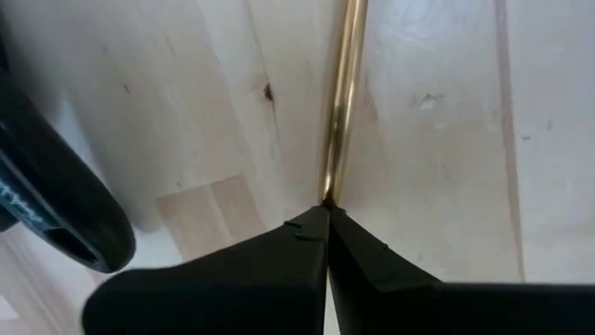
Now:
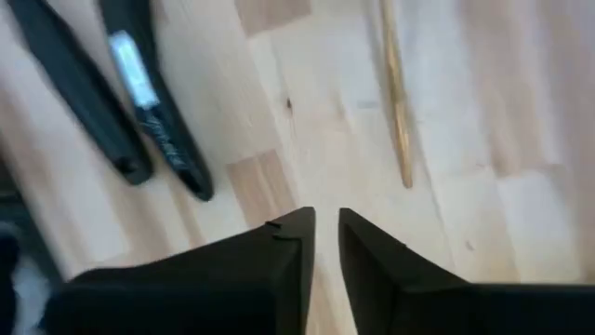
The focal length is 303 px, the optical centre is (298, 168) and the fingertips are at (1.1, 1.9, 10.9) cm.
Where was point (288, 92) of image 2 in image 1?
[268, 75]
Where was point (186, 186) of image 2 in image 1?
[70, 251]
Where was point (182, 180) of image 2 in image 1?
[58, 243]
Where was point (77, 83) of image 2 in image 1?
out of view
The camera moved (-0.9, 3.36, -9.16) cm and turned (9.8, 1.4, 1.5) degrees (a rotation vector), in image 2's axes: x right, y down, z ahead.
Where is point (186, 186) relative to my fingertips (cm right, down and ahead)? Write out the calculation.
In image 1: (70, 251)
Lens distortion: small
With the camera's turn undone = (70, 251) rotated by (-9.8, -1.4, -1.5) degrees = (45, 319)
Disparity in x = 45 - 186 = -141 px
Pixels from centre = 45 - 298 = -253 px
Depth = (focal length · move right - pixels from centre · move ahead) / disparity = (303 · (-0.9) - (-253) · (-9.16)) / (-141) = (-272.7 - 2317.48) / (-141) = -2590.18 / (-141) = 18.4 cm
Right of the camera = (x - centre x) · depth / focal length = (186 - 298) · 18.4 / 303 = -6.8 cm
Down from the camera = (y - centre y) · depth / focal length = (186 - 168) · 18.4 / 303 = 1.1 cm
Offset = (right, down, depth) - fingertips = (-6.8, 1.1, 18.4) - (1.1, 1.9, 10.9) = (-7.9, -0.8, 7.5) cm
Between the fingers? no
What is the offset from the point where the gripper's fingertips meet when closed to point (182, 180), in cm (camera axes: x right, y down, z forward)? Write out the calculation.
In image 1: (58, 243)
Lens distortion: small
With the camera's turn undone = (58, 243) rotated by (-9.8, -1.4, -1.5) degrees = (33, 310)
Disparity in x = 33 - 182 = -149 px
Pixels from centre = 33 - 298 = -265 px
Depth = (focal length · move right - pixels from centre · move ahead) / disparity = (303 · (-0.9) - (-265) · (-9.16)) / (-149) = (-272.7 - 2427.4) / (-149) = -2700.1 / (-149) = 18.1 cm
Right of the camera = (x - centre x) · depth / focal length = (182 - 298) · 18.1 / 303 = -6.9 cm
Down from the camera = (y - centre y) · depth / focal length = (180 - 168) · 18.1 / 303 = 0.7 cm
Offset = (right, down, depth) - fingertips = (-6.9, 0.7, 18.1) - (1.1, 1.9, 10.9) = (-8.0, -1.2, 7.2) cm
Between the fingers? no
